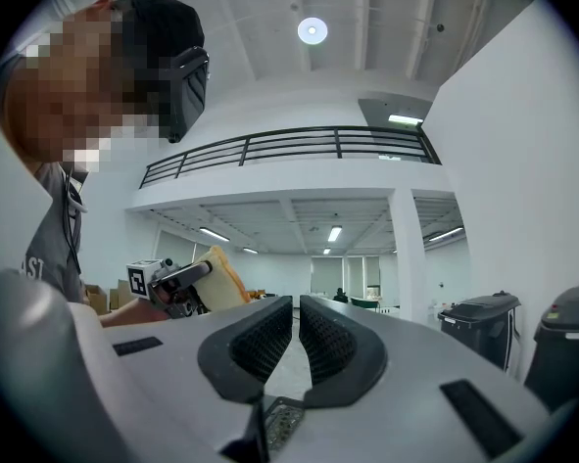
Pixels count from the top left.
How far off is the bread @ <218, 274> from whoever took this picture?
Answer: 0.8 ft
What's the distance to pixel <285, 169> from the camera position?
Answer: 5.8 ft
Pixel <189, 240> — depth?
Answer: 15.7 ft
